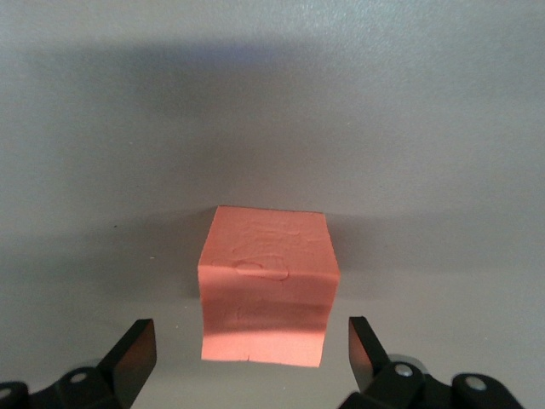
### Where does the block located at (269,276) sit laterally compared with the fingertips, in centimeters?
Right 0.8cm.

